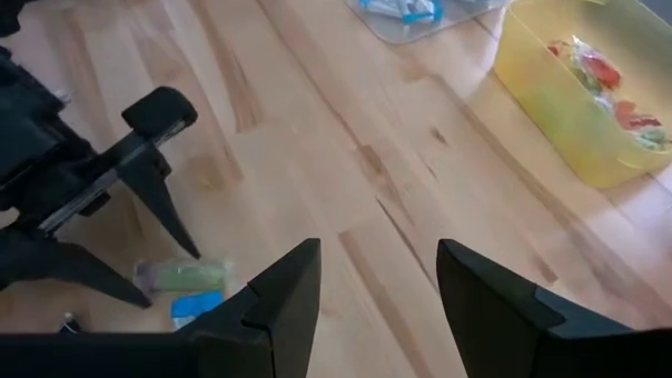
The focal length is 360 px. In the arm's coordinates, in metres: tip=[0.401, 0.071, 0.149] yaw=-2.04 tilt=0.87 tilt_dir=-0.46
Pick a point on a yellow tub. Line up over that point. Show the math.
Yellow tub: pixel (663, 66)
Spot straight below the gripper: (373, 339)
Error right in the picture ≈ 0.271 m
Error up in the picture ≈ 0.230 m
Picture right, in the arm's axes = (cos(yaw), sin(yaw)) = (cos(-2.04), sin(-2.04)) = (-0.452, -0.892)
Picture up, in the arm's axes = (-sin(yaw), cos(yaw)) = (0.892, -0.452)
Move = error right · picture right + error up · picture up = 0.271 · (-0.452, -0.892) + 0.230 · (0.892, -0.452) = (0.083, -0.346) m
Target = tip + move = (0.401, 0.071) + (0.083, -0.346) = (0.484, -0.275) m
Length of the move = √(0.083² + (-0.346)²) = 0.356 m
Lined up to begin with (within 0.02 m)? 0.356 ≥ 0.02, so no
